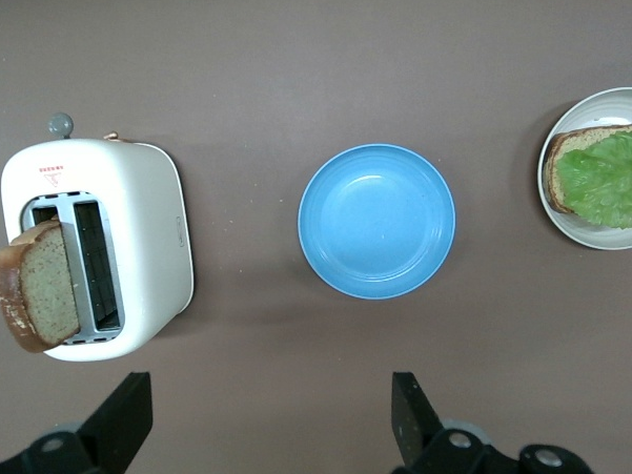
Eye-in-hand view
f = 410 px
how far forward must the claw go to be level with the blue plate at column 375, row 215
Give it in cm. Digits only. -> 37.5
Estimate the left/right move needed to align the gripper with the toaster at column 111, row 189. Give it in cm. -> left by 16.8
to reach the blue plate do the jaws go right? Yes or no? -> yes
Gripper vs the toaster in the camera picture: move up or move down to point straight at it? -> up
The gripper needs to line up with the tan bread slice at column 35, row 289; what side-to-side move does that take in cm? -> left by 21.4
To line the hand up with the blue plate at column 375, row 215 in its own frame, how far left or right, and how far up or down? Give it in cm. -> right by 11.0, up by 4.3
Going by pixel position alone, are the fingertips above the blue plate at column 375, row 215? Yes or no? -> no
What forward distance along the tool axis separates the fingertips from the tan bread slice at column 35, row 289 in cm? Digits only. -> 17.9
